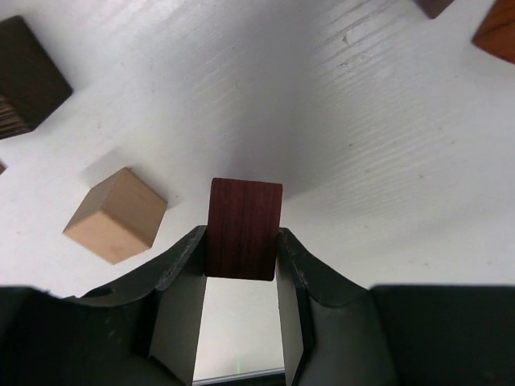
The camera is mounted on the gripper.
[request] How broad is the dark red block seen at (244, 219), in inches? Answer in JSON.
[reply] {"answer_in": 1.2}
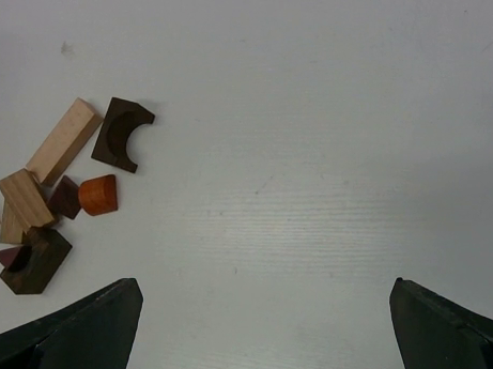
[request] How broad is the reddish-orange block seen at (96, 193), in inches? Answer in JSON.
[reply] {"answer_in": 1.3}
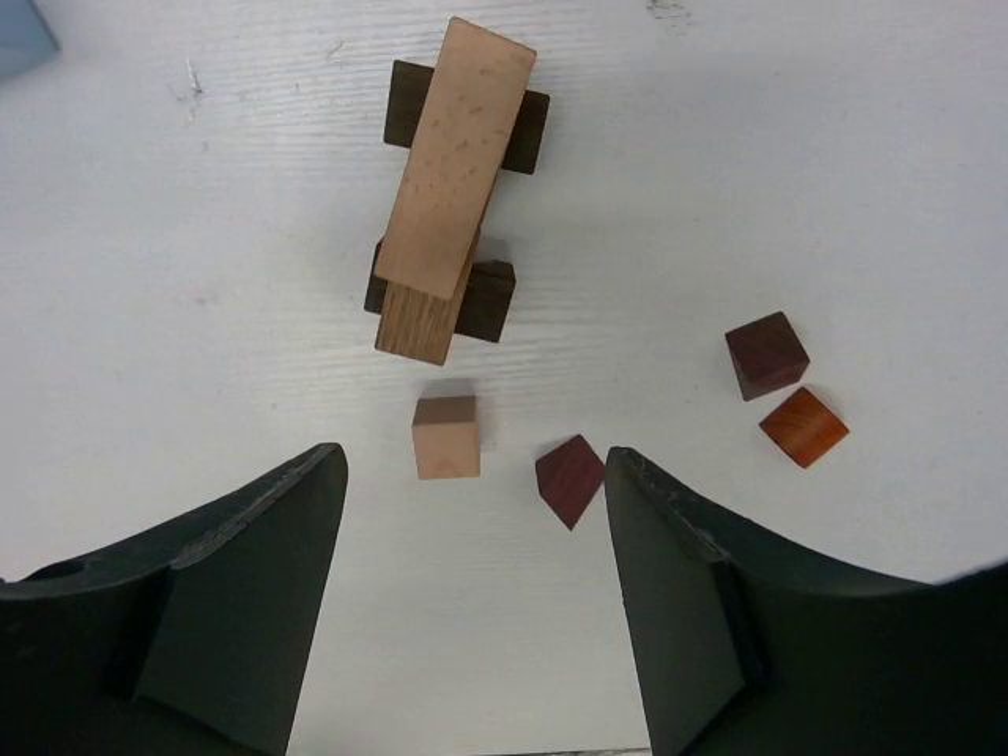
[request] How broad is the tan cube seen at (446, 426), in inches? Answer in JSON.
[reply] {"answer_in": 1.2}
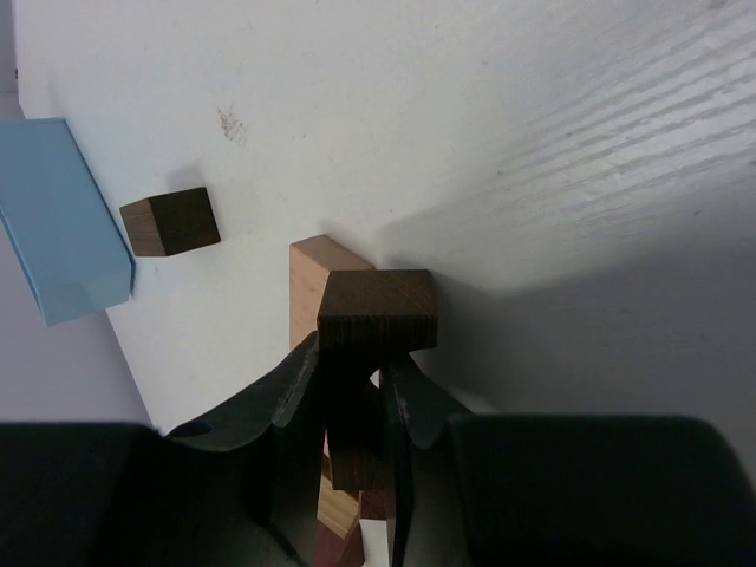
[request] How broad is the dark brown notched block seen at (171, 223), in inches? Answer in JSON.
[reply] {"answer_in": 1.1}
